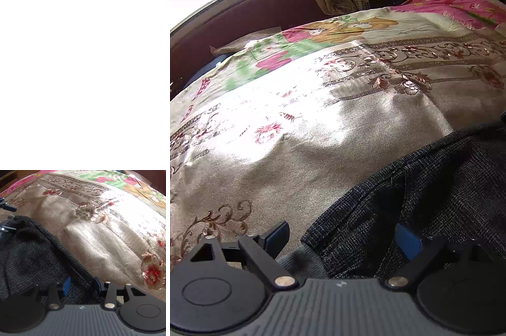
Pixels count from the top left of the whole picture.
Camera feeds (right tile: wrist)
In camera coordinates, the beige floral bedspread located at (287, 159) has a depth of 7.8 inches.
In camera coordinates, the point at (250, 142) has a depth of 9.0 inches.
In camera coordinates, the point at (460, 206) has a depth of 5.5 inches.
